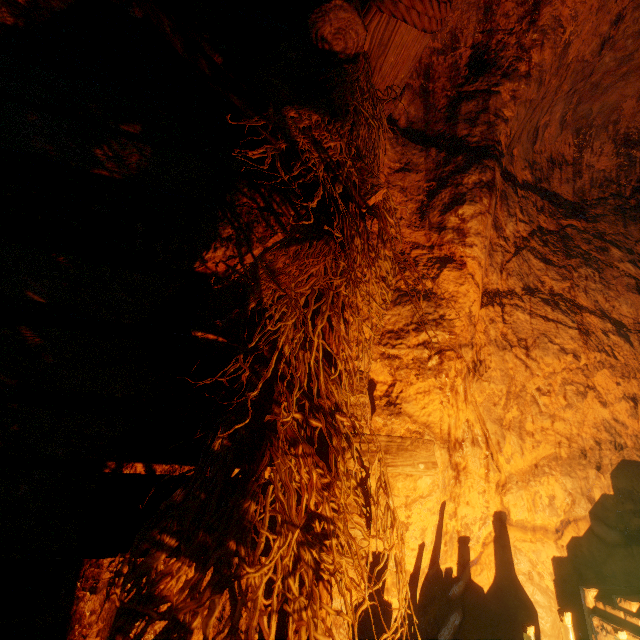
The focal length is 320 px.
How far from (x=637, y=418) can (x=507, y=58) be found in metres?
2.70

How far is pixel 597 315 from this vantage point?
100 inches

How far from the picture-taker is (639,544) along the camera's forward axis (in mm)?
2158

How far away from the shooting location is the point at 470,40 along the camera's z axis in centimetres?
212

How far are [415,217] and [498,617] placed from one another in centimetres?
251

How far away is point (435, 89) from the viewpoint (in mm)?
2219

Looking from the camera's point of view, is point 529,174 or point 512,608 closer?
point 512,608

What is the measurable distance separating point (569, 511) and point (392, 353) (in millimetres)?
1677

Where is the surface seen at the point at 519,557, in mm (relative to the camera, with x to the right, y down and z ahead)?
(1253, 1492, 2010)

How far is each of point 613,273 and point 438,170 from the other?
1.81 meters

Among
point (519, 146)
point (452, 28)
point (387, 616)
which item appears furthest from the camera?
point (519, 146)

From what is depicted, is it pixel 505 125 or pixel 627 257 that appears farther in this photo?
pixel 627 257

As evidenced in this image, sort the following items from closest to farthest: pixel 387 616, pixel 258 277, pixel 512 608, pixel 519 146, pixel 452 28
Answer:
pixel 258 277
pixel 387 616
pixel 512 608
pixel 452 28
pixel 519 146

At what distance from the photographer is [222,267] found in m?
1.84

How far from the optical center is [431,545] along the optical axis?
184 centimetres

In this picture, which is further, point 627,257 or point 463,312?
point 627,257

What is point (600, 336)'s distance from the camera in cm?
250

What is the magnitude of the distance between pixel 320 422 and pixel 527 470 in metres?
1.97

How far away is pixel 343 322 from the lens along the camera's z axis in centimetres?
133

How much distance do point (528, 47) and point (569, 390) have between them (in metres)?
2.29

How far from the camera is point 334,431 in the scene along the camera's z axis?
101 cm

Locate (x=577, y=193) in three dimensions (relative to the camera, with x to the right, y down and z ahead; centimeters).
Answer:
(240, -118, 298)

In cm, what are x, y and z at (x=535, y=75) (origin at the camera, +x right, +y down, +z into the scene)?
(139, -157, 206)
